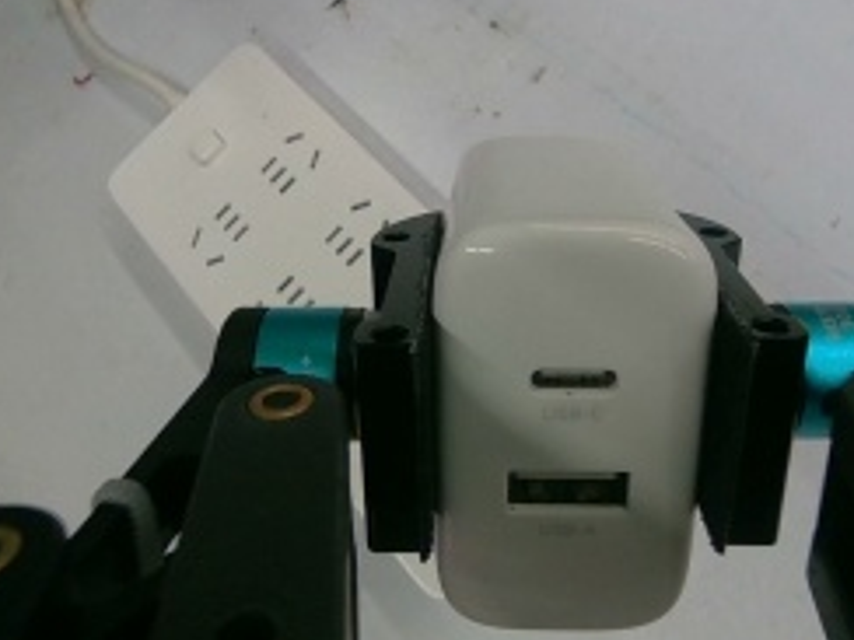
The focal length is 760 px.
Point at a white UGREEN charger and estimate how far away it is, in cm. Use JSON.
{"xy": [575, 288], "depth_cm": 7.8}
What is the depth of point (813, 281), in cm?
25.5
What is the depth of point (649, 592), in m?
0.09
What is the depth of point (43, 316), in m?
0.33
